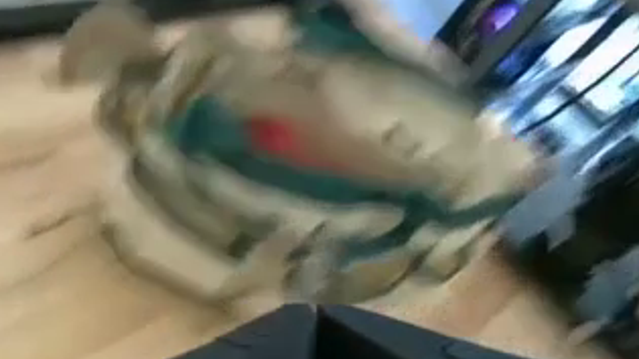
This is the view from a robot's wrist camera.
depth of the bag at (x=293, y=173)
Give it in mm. roughly 307 mm
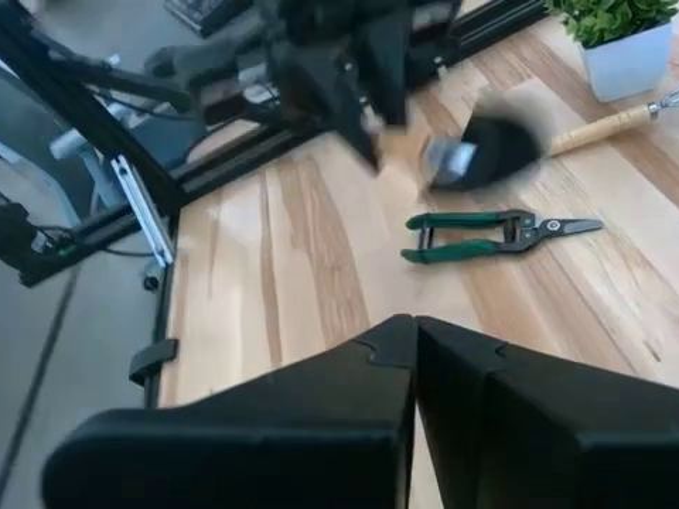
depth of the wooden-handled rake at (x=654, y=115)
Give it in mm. roughly 379 mm
